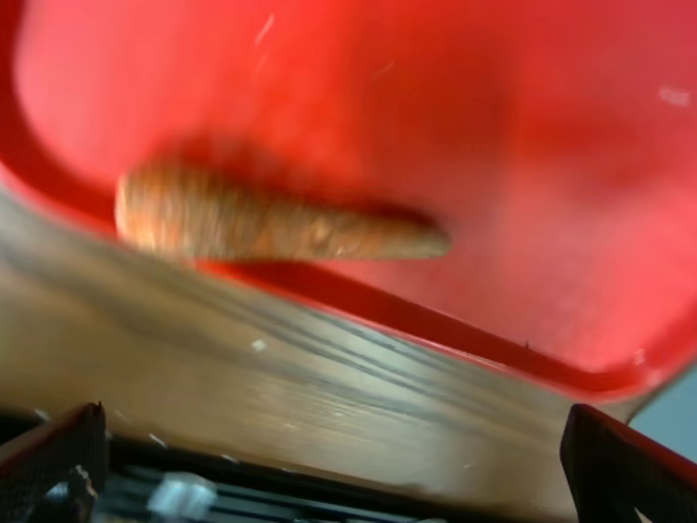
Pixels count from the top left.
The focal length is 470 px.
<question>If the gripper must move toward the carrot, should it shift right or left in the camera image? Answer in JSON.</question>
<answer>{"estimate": "left"}</answer>
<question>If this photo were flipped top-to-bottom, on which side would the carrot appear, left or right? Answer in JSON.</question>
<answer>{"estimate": "left"}</answer>
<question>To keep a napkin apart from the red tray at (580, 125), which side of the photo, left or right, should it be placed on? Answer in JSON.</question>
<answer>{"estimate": "left"}</answer>
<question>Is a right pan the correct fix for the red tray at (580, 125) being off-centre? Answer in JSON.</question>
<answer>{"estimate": "yes"}</answer>
